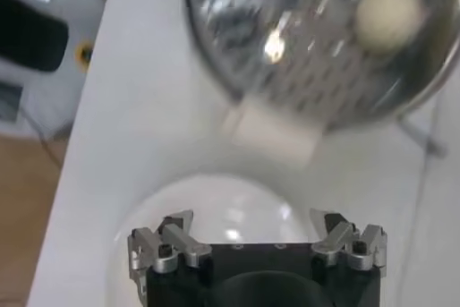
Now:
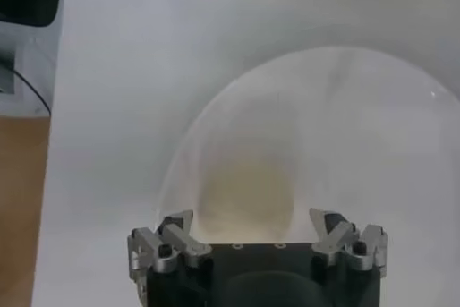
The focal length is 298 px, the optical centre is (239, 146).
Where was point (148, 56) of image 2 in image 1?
[116, 164]
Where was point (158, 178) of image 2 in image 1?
[112, 234]
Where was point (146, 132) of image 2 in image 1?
[109, 207]
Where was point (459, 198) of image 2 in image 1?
hidden
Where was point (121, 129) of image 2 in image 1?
[94, 204]
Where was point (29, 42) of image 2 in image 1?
[35, 85]
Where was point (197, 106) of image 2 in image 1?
[140, 195]
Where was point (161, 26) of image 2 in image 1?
[126, 147]
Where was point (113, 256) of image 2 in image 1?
[79, 276]
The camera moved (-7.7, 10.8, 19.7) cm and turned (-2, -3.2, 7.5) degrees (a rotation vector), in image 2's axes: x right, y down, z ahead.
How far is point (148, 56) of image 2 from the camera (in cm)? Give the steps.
In image 1: (116, 164)
Lens distortion: small
Without the rotation = (116, 164) rotated by (2, 3.2, -7.5) degrees = (138, 168)
Parallax in y = 168 - 56 = 112 px
Pixels from centre = 168 - 146 = 22 px
Depth = (focal length * move down - pixels from centre * move ahead) / parallax = (298 * 10.8 - 22 * 19.7) / 112 = (3218.4 - 433.4) / 112 = 2785 / 112 = 24.9 cm
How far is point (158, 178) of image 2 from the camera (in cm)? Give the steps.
In image 1: (112, 234)
Lens distortion: small
Without the rotation = (112, 234) rotated by (2, 3.2, -7.5) degrees = (144, 235)
Parallax in y = 235 - 178 = 57 px
Pixels from centre = 235 - 146 = 89 px
Depth = (focal length * move down - pixels from centre * move ahead) / parallax = (298 * 10.8 - 89 * 19.7) / 57 = (3218.4 - 1753.3) / 57 = 1465.1 / 57 = 25.7 cm
